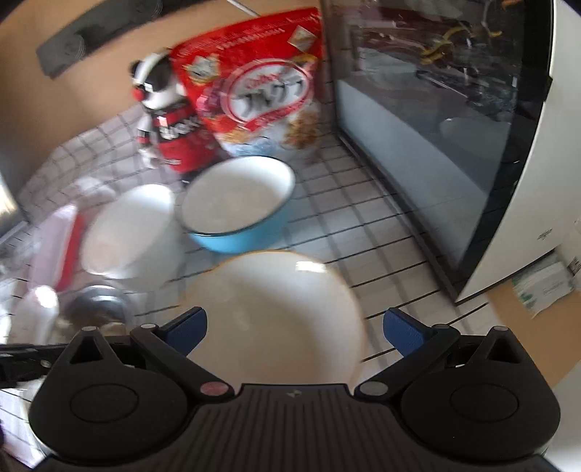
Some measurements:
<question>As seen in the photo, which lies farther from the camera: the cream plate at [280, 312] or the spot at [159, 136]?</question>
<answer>the spot at [159, 136]</answer>
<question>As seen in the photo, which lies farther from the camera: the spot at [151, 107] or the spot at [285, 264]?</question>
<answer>the spot at [151, 107]</answer>
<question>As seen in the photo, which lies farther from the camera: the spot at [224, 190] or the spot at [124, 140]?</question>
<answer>the spot at [124, 140]</answer>
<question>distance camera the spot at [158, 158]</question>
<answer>37.0 centimeters.</answer>
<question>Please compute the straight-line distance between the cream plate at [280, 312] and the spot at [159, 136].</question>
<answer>They're about 31.1 centimeters apart.</answer>
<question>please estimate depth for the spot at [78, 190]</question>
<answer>Depth: 41.0 centimeters.</answer>
